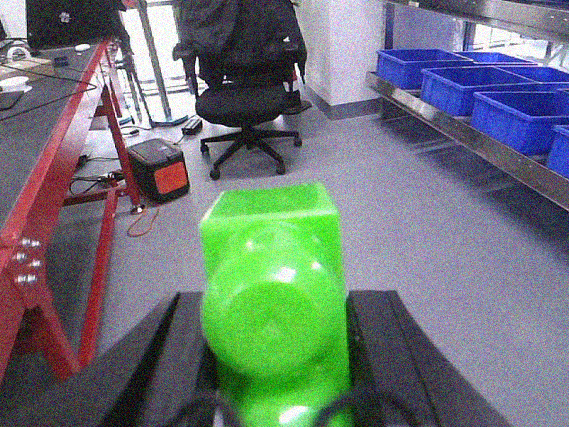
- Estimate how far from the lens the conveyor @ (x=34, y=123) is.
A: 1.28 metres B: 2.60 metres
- A
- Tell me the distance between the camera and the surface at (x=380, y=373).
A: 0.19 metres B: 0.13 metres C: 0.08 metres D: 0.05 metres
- C
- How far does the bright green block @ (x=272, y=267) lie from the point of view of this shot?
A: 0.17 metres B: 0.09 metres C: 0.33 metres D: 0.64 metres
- B
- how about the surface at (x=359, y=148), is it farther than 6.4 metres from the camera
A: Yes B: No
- B
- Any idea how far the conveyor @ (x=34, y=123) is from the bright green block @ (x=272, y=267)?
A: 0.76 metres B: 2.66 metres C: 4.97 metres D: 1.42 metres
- D
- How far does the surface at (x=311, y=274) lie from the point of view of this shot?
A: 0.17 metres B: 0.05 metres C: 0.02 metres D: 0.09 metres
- D
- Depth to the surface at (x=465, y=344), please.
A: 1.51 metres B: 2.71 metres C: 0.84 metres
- A
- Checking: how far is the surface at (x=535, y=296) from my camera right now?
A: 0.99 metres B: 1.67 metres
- B
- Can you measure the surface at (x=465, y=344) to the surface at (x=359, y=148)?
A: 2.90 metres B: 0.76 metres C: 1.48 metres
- C
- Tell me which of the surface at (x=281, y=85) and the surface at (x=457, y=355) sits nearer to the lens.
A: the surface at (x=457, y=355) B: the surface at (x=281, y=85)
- A
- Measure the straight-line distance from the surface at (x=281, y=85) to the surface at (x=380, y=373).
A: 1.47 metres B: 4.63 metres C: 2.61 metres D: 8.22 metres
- C
